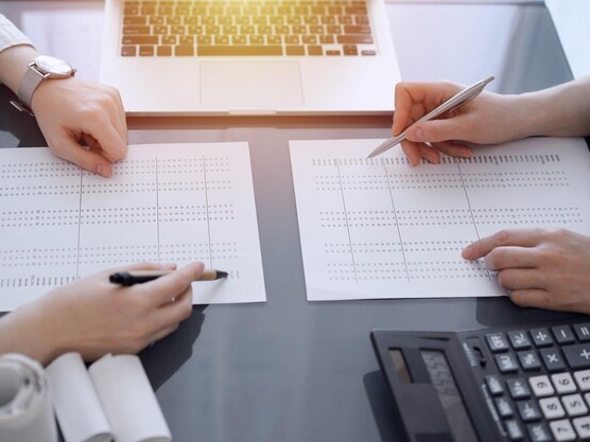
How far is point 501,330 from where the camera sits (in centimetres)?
78

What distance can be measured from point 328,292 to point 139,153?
0.32 meters

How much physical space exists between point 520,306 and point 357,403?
24 cm

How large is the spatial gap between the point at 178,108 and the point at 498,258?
47 cm

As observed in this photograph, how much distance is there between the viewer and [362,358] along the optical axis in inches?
30.5

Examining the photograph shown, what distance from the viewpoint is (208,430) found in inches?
27.8

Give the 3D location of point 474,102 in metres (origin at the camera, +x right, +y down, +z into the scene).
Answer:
(0.25, -0.16, 0.97)

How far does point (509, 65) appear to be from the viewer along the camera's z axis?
43.4 inches

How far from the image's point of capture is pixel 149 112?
959mm

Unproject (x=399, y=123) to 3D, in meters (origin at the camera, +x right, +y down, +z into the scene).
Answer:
(0.14, -0.13, 0.96)

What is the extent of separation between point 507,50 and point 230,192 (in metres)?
0.53

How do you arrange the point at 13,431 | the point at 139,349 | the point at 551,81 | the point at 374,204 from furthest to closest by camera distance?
the point at 551,81 > the point at 374,204 > the point at 139,349 > the point at 13,431

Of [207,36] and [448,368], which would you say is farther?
[207,36]

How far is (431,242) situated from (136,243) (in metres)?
0.36

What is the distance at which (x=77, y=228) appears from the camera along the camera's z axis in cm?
84

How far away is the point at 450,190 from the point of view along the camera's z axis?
36.9 inches

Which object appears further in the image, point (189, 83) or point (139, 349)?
point (189, 83)

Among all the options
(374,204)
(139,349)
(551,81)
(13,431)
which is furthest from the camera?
(551,81)

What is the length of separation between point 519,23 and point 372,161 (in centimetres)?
42

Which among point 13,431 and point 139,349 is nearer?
point 13,431

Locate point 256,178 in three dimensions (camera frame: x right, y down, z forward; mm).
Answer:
(-51, -56, 919)

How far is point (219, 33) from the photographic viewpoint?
1059 mm

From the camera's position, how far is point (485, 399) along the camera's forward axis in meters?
0.72
